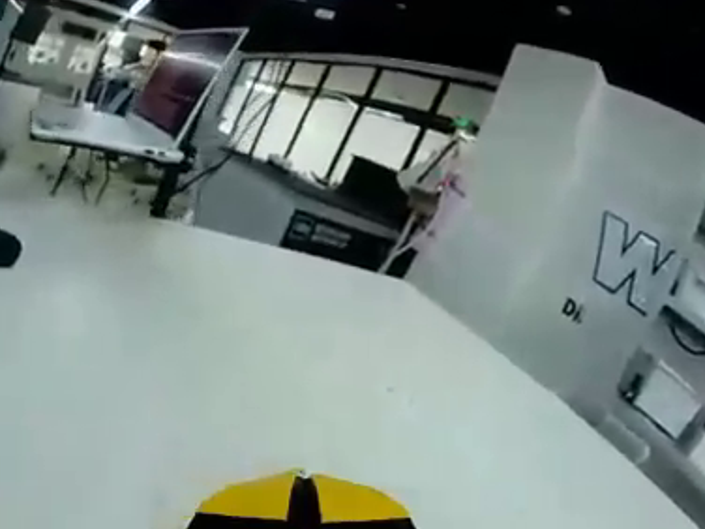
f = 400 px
the spot at [567, 265] depth value: 7.7 feet.
the spot at [452, 481] distance from viewpoint: 1.2 feet.
the spot at [23, 404] distance to camera: 0.6 feet.
the spot at [109, 468] depth (from camera): 0.6 feet.
the spot at [509, 308] depth (from camera): 8.2 feet.
